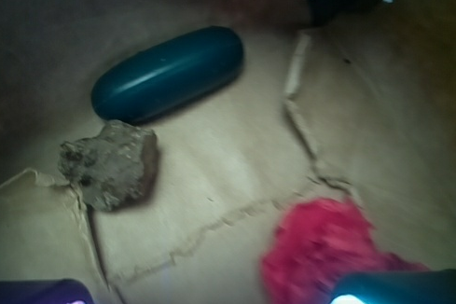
In reality, the brown rock is 0.035 m wide.
For the dark green capsule versus the red crumpled wad, closer to the camera is the red crumpled wad.
The z-distance from the camera to the brown rock is 0.113 m.
From the red crumpled wad at (321, 255) to the dark green capsule at (169, 73) it is 0.094 m.
